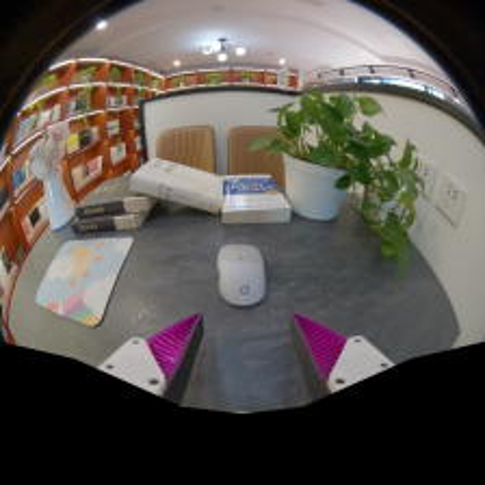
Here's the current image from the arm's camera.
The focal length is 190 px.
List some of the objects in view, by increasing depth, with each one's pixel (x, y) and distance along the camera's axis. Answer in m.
- white computer mouse: [241, 269]; 0.238 m
- green potted plant: [325, 154]; 0.244 m
- book: [109, 221]; 0.350 m
- white vase: [312, 193]; 0.357 m
- book: [113, 195]; 0.360 m
- book: [163, 178]; 0.364 m
- book: [245, 198]; 0.411 m
- brown chair: [241, 161]; 0.933 m
- brown chair: [191, 146]; 1.092 m

